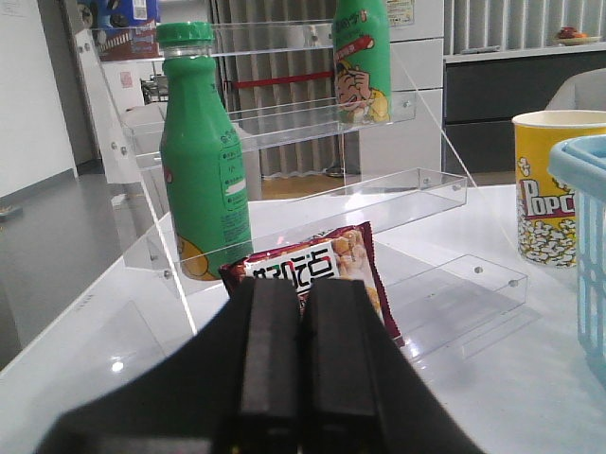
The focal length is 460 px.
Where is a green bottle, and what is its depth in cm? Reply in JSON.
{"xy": [200, 170], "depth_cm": 36.4}
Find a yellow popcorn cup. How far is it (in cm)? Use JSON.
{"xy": [549, 189], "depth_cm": 54.5}
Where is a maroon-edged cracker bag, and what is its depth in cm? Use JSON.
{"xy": [322, 270], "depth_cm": 38.6}
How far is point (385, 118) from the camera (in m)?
0.544
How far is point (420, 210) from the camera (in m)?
0.501
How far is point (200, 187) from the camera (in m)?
0.368
